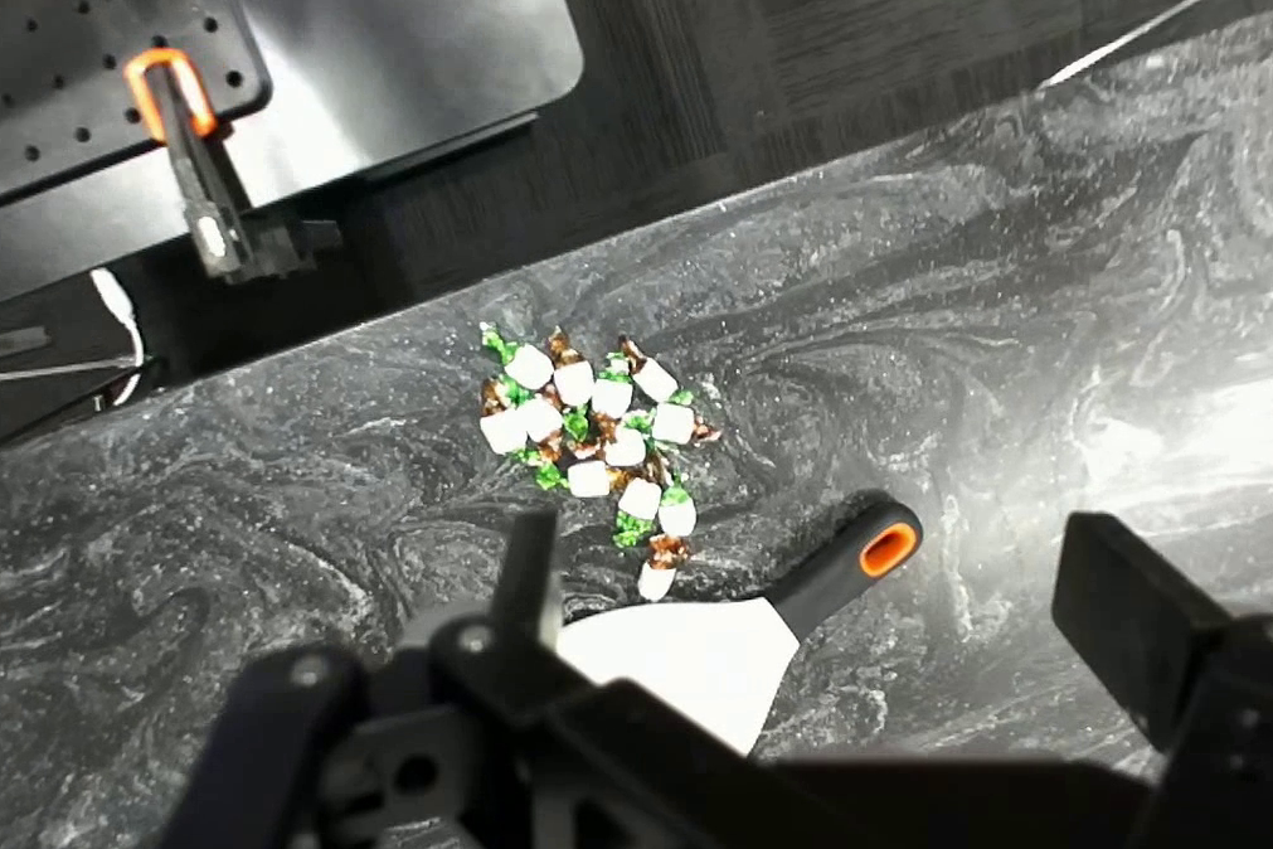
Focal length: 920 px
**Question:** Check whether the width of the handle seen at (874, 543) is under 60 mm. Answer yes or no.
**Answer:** Yes.

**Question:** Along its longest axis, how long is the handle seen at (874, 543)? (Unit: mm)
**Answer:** 96

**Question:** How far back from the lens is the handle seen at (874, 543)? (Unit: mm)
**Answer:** 538

